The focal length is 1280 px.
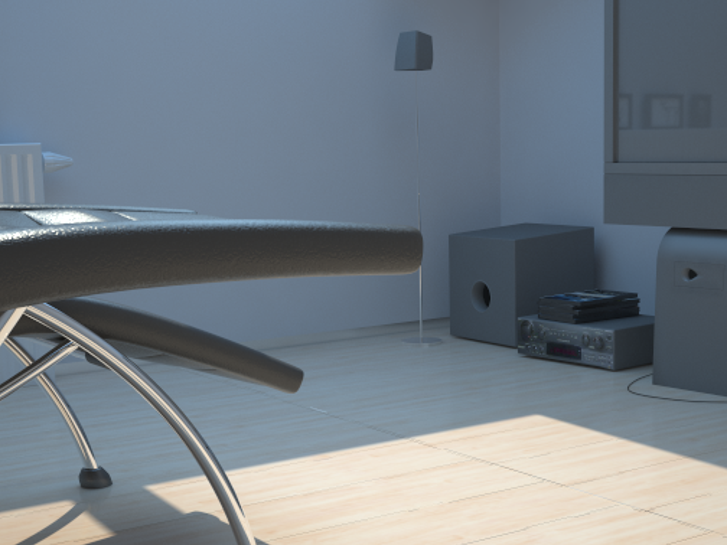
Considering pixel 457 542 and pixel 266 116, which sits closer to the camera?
pixel 457 542

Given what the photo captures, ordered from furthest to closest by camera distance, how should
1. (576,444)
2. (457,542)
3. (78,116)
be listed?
(78,116) > (576,444) > (457,542)

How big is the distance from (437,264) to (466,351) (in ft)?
2.17

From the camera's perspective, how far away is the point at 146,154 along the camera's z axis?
455cm

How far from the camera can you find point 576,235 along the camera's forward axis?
4857 mm

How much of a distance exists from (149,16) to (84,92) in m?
0.37

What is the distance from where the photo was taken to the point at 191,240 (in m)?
1.21

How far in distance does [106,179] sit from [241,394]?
98 centimetres

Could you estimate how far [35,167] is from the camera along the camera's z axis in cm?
420

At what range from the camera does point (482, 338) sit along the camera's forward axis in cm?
489

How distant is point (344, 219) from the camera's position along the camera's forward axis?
5.03m

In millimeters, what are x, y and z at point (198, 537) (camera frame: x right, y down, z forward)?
(-333, 534, 2563)

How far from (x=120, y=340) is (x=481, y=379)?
82.9 inches

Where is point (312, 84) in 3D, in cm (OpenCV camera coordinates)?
(-19, -72, 491)

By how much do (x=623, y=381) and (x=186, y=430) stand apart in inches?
85.2

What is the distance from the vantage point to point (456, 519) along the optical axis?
2634 millimetres

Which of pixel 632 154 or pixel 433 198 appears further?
pixel 433 198

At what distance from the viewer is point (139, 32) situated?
450 cm

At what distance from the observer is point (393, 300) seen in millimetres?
5192

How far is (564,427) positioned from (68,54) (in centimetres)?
214

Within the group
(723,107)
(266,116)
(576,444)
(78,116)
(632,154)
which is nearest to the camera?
(576,444)

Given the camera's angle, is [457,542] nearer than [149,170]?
Yes

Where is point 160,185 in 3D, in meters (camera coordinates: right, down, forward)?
(-0.72, -0.31, 4.59)
